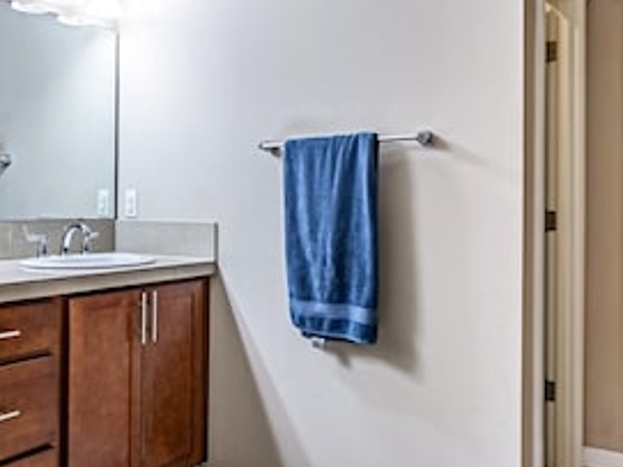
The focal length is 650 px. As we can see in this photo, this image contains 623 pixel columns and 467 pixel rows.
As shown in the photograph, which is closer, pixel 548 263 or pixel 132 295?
pixel 132 295

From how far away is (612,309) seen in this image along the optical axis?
2892 mm

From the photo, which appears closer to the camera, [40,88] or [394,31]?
[394,31]

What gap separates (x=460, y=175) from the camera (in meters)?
2.03

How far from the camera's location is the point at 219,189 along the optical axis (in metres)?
2.52

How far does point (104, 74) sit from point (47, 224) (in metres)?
0.70

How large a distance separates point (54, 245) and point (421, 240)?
1.49 metres

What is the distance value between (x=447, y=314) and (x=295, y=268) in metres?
0.52

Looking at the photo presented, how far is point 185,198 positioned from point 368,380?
3.38 feet

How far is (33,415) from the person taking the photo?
186cm

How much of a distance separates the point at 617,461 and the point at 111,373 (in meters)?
2.14

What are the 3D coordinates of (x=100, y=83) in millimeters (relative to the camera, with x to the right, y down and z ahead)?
(-923, -650, 2750)

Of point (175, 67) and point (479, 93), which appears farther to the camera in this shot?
point (175, 67)

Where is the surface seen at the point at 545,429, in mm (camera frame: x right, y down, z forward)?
(997, 835, 2919)

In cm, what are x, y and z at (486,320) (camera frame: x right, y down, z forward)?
(52, 26, 200)

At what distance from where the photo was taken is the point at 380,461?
221cm

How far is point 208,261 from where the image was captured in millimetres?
2541

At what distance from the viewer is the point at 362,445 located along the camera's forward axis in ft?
7.35

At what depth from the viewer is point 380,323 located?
2.18 m

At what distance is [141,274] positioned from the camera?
2224 mm

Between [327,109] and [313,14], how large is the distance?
1.11ft
